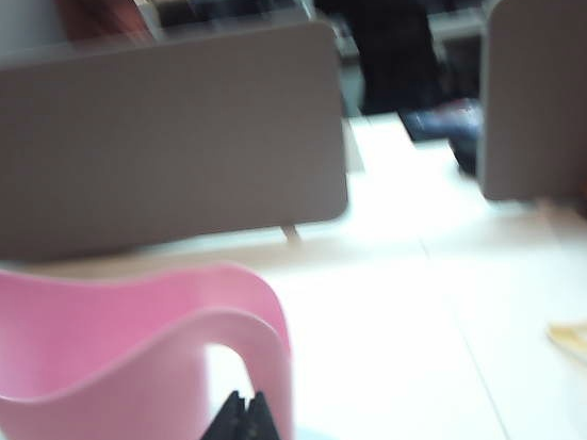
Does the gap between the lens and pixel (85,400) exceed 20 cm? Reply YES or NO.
YES
